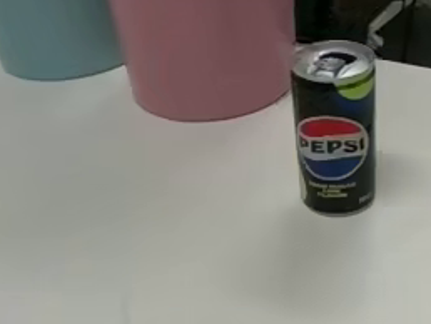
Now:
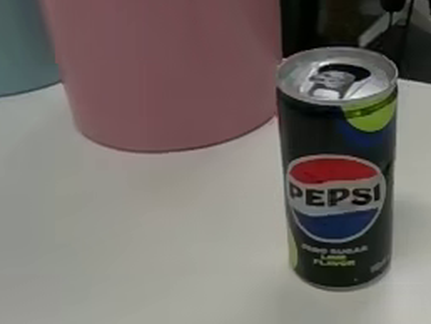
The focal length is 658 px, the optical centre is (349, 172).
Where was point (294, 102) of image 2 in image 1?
[302, 80]
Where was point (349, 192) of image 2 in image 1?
[342, 143]
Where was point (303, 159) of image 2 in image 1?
[308, 120]
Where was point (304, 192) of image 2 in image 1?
[310, 143]
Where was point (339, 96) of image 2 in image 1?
[334, 75]
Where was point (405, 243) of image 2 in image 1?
[386, 184]
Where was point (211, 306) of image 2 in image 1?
[244, 226]
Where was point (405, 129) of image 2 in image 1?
[393, 102]
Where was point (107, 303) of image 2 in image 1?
[170, 224]
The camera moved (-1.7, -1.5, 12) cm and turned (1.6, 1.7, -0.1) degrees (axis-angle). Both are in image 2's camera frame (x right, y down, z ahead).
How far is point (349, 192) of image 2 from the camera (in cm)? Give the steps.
Same point in image 1: (342, 143)
Lens distortion: small
Without the rotation = (342, 143) rotated by (-1.6, -1.7, 0.1) degrees = (323, 161)
Parallax in y = 161 - 192 = -31 px
Pixels from centre = 161 - 172 = -11 px
Depth = (focal length * move down - pixels from centre * move ahead) / parallax = (658 * (-1.5) - (-11) * 12) / (-31) = (-987 - (-132)) / (-31) = -855 / (-31) = 27.6 cm
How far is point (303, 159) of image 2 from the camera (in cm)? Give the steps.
Same point in image 1: (308, 120)
Lens distortion: small
Without the rotation = (308, 120) rotated by (-1.6, -1.7, 0.1) degrees = (289, 138)
Parallax in y = 138 - 159 = -21 px
Pixels from centre = 138 - 172 = -34 px
Depth = (focal length * move down - pixels from centre * move ahead) / parallax = (658 * (-1.5) - (-34) * 12) / (-21) = (-987 - (-408)) / (-21) = -579 / (-21) = 27.6 cm
